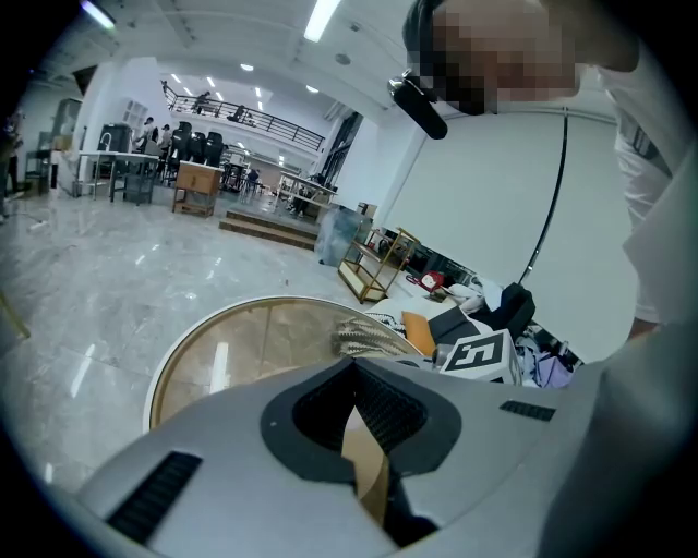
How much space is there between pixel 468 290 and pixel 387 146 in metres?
2.462

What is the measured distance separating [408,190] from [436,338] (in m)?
1.863

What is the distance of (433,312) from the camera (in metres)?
1.040

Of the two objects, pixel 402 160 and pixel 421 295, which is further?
pixel 402 160

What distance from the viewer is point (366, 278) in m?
1.997

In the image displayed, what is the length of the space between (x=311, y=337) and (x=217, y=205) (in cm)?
294.5

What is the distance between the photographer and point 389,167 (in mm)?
2055

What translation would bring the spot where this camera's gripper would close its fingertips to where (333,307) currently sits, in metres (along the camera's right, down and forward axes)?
(-0.062, 0.044, 0.396)

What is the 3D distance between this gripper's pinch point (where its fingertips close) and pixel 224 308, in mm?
333

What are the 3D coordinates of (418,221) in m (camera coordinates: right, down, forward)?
(0.788, -0.644, 1.777)

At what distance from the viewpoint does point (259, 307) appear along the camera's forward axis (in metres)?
0.369

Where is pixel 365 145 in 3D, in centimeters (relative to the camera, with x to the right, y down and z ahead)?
(30.5, -260.8, 272.9)

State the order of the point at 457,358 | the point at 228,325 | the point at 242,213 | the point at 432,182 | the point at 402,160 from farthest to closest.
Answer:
the point at 242,213 → the point at 402,160 → the point at 432,182 → the point at 228,325 → the point at 457,358

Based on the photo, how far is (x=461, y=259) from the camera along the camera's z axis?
132.9cm

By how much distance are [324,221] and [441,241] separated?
157.2 centimetres

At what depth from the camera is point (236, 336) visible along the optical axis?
303 millimetres

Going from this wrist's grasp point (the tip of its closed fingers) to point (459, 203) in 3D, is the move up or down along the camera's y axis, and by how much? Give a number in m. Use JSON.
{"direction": "up", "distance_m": 0.786}

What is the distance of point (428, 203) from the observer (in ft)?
5.539

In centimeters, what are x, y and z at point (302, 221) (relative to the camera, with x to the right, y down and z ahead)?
(-92.8, -107.7, 303.2)

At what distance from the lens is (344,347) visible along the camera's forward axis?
50.4cm

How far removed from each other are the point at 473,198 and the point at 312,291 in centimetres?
173.8

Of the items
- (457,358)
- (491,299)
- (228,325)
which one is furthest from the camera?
(491,299)

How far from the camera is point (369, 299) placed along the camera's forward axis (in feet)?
5.391

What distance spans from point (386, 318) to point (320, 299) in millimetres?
648

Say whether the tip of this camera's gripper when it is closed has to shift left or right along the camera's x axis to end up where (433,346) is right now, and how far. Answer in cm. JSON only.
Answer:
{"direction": "right", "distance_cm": 43.1}

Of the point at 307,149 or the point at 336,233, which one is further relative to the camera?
the point at 307,149

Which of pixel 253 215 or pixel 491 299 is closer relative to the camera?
pixel 491 299
